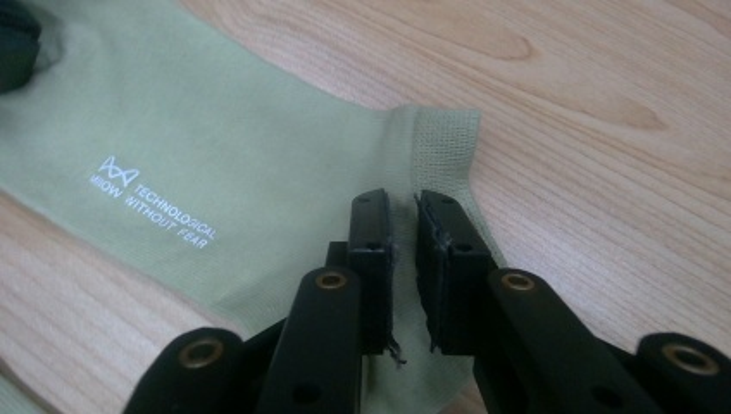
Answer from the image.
Measured point to point, the surface at [192, 214] and the surface at [471, 64] are 10.4 centimeters apart.
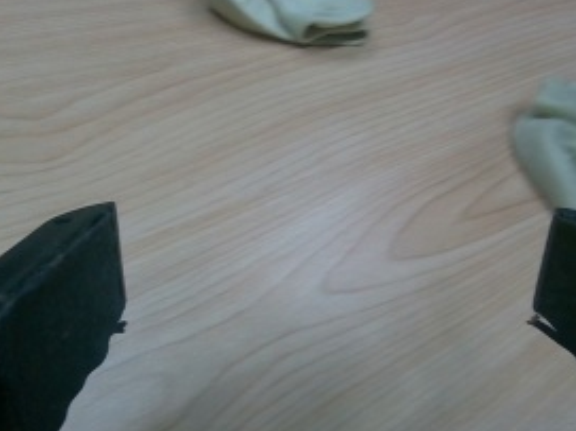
Measured point to point, the surface at [438, 406] and the surface at [568, 79] are 22.5 centimeters apart.
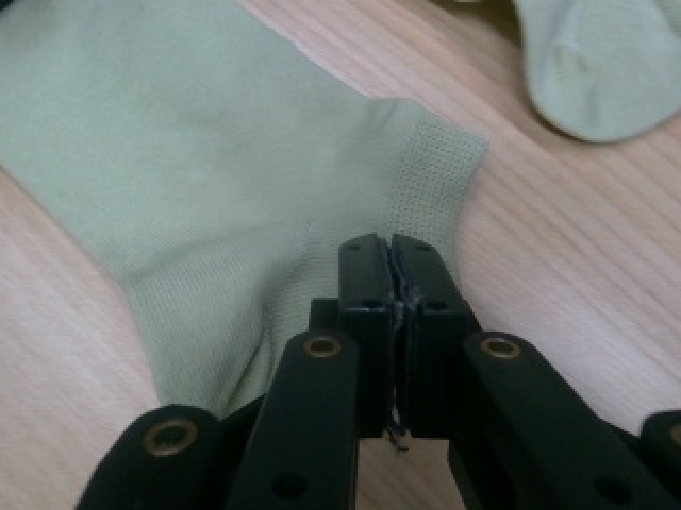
Measured point to point, the surface at [245, 30] and the surface at [635, 52] are 11.3 centimeters apart.
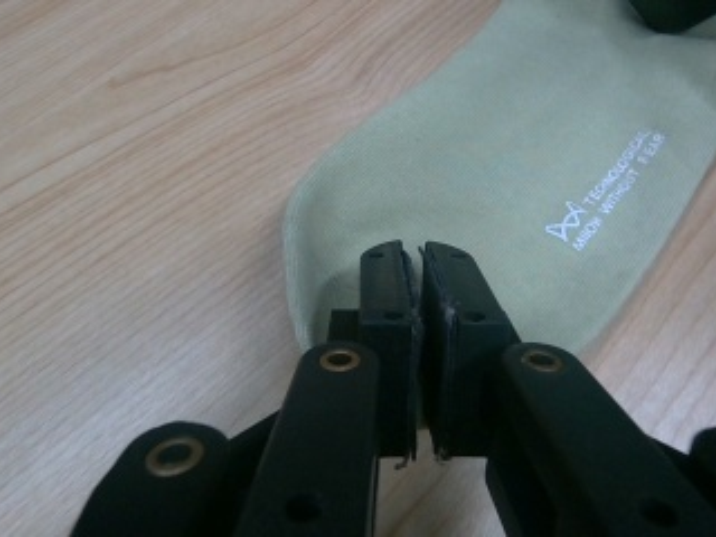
Measured point to point, the surface at [547, 30] and the surface at [365, 408] are 13.6 centimeters apart.
